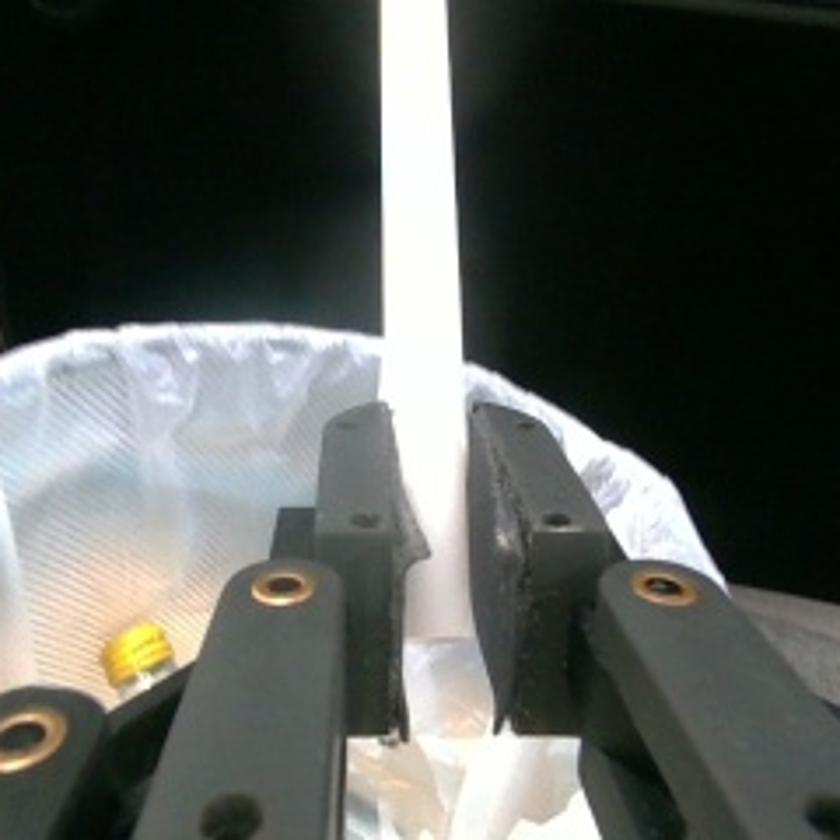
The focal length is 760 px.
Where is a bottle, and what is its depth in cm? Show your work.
Pixel: (138, 659)
Opposite edges: (107, 675), (166, 645)
Span in the image = sqrt((166 - 107)^2 + (675 - 645)^2) = 66 px
Physical span ≈ 2.6 cm
Depth = focal length * physical span / span in the image = 760 * 2.6 / 66 = 29.9 cm
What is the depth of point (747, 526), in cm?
127.1
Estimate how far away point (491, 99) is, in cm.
102.4
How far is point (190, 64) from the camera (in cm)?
111.8
